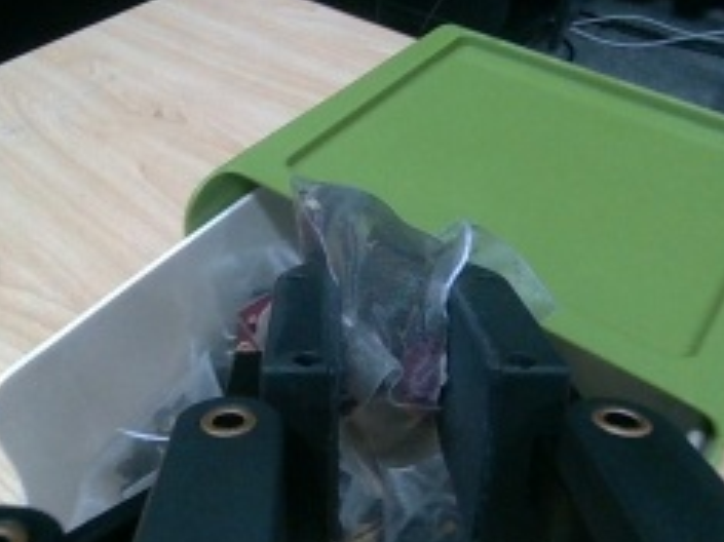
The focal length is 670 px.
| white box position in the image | <115, 368> |
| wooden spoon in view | NO |
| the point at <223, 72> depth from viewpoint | 487 mm |
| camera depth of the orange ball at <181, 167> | Not in this picture |
